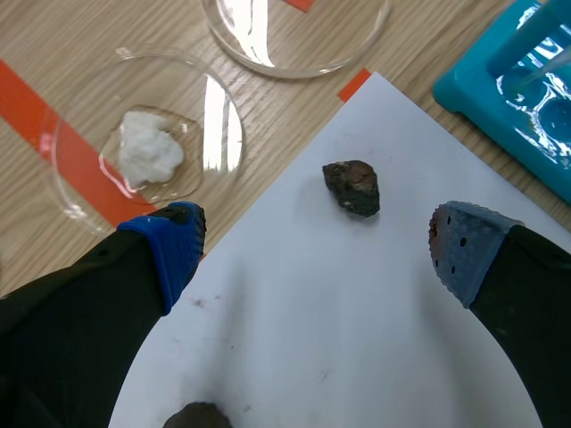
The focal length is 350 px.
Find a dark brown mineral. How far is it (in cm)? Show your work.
Position in the image: (352, 187)
Opposite edges: (348, 161), (355, 214)
Span in pixels = sqrt((355 - 348)**2 + (214 - 161)**2) = 53 px
Actual span ~ 2.3 cm
Depth = focal length * actual span / span in pixels = 350 * 2.3 / 53 = 15.2 cm
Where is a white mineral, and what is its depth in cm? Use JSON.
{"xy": [150, 154], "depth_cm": 14.9}
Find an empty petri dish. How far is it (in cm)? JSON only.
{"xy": [357, 45], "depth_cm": 16.7}
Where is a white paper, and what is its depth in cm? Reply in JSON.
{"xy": [357, 339], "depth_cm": 15.3}
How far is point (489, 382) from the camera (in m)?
0.150
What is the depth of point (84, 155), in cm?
16.5
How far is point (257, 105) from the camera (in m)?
0.166
